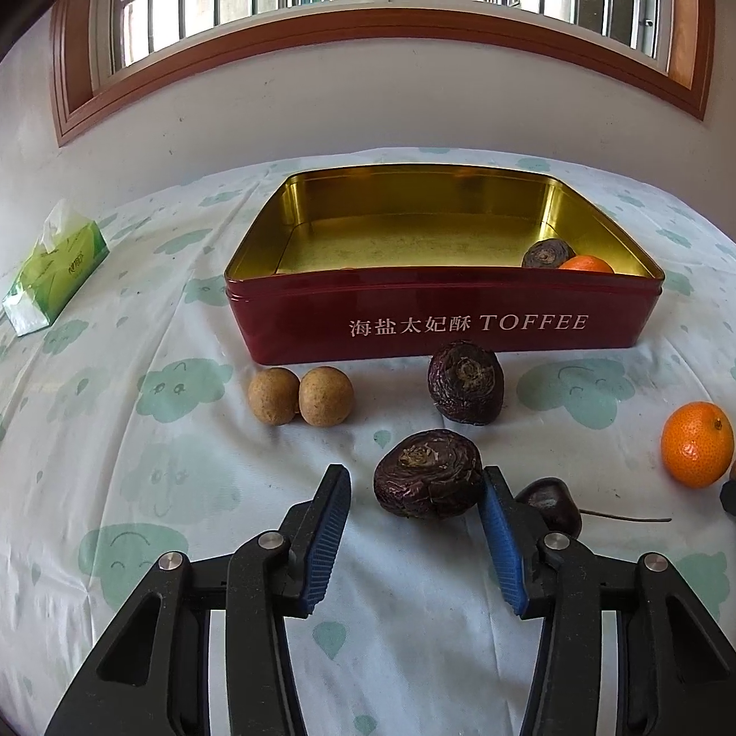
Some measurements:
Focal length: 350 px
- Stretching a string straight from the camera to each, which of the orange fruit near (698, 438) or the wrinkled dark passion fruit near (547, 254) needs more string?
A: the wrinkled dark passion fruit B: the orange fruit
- A
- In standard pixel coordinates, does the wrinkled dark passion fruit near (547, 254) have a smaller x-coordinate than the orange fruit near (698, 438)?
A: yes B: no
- A
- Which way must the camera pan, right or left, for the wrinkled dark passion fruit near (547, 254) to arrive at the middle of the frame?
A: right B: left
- A
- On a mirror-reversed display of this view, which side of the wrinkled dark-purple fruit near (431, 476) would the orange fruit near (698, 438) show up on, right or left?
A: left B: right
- A
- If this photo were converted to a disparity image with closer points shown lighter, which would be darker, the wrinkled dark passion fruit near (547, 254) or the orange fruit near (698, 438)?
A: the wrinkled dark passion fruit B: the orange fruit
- A
